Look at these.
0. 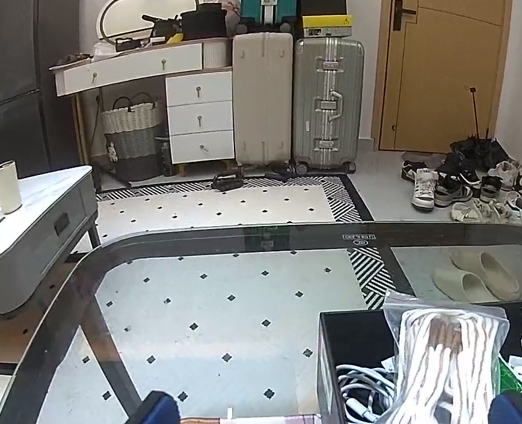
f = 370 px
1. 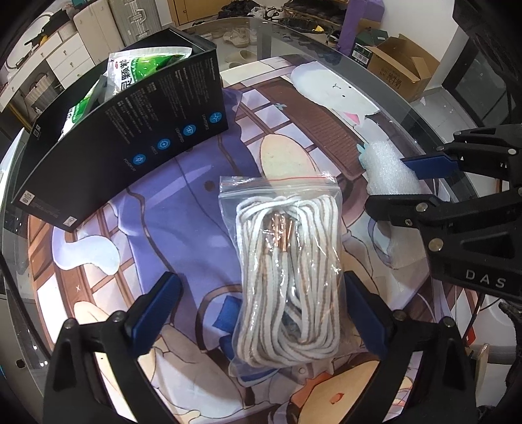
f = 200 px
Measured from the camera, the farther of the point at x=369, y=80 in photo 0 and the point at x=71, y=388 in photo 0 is the point at x=369, y=80 in photo 0.
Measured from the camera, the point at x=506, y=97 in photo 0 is 6.8 ft away.
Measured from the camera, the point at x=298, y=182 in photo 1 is 0.4 ft away.
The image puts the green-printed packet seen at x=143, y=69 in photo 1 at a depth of 0.3 ft.
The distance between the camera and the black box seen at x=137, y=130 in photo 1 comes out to 0.3 ft.
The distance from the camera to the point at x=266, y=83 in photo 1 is 0.6 ft.
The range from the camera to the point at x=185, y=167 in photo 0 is 6.8 ft.
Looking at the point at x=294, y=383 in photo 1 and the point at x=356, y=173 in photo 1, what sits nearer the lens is the point at x=294, y=383 in photo 1.
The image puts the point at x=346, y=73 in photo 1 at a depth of 0.8 ft.
